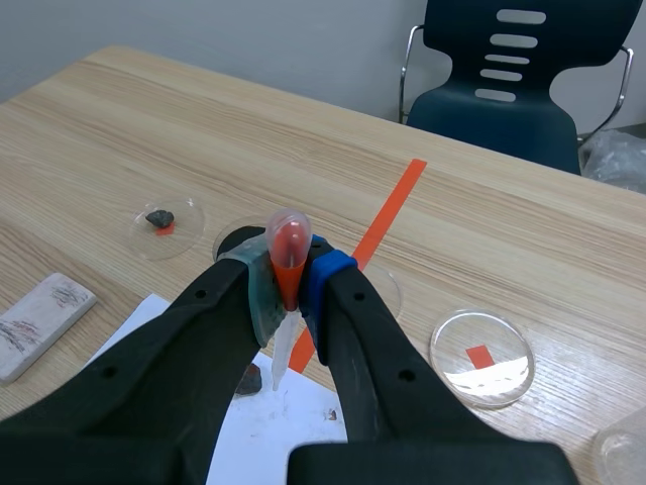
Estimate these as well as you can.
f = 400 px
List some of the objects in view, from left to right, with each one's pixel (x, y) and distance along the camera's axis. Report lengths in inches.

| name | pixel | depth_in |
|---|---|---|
| whiteboard eraser | [36, 321] | 15.0 |
| clear petri dish | [144, 240] | 18.1 |
| dark rock | [160, 218] | 18.0 |
| orange tape strip | [169, 230] | 18.4 |
| dark rock | [251, 382] | 13.6 |
| white paper sheet | [257, 434] | 12.9 |
| clear petri dish | [259, 221] | 18.5 |
| orange tape strip | [303, 350] | 14.6 |
| clear petri dish | [385, 282] | 16.3 |
| orange tape strip | [479, 356] | 14.2 |
| clear petri dish | [482, 358] | 14.2 |
| dark blue chair | [507, 56] | 39.0 |
| clear plastic bag | [615, 158] | 54.6 |

